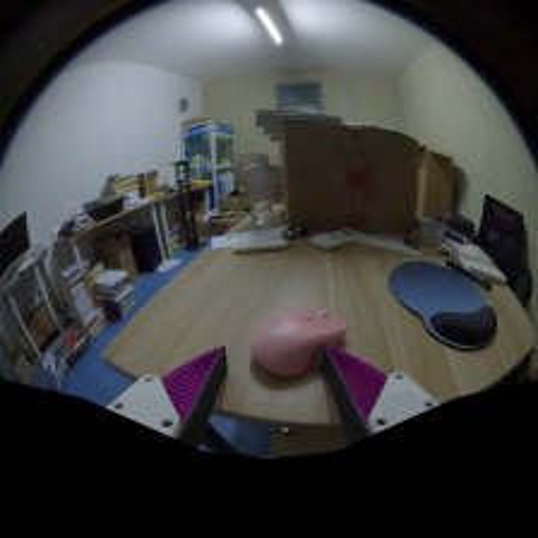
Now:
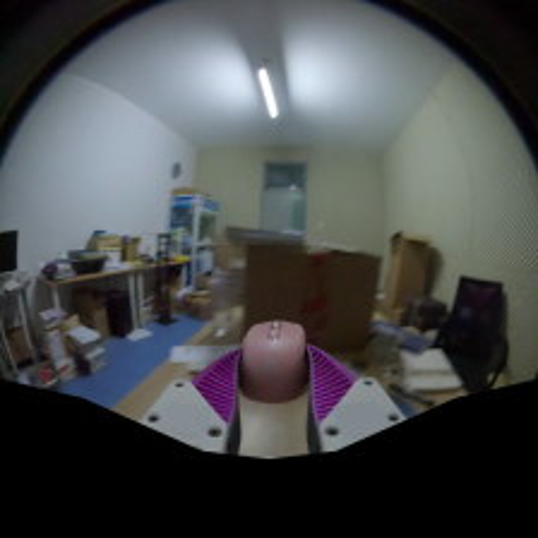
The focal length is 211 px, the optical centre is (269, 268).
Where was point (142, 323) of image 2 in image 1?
[170, 253]
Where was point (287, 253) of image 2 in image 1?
[327, 126]
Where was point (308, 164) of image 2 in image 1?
[322, 83]
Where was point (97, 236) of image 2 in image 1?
[112, 181]
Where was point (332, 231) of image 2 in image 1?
hidden
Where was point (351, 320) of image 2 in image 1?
[397, 198]
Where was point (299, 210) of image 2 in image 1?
hidden
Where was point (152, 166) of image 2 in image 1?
[158, 106]
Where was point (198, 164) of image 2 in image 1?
[205, 96]
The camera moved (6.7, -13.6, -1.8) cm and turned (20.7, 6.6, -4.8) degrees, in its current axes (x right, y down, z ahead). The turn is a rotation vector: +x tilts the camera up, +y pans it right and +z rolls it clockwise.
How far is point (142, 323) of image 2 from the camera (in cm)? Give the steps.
Match in image 1: (170, 253)
Lens distortion: too large to triangulate
Depth ≈ 217.1 cm
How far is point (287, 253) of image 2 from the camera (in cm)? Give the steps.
Match in image 1: (327, 126)
Lens distortion: too large to triangulate
Depth ≈ 57.3 cm
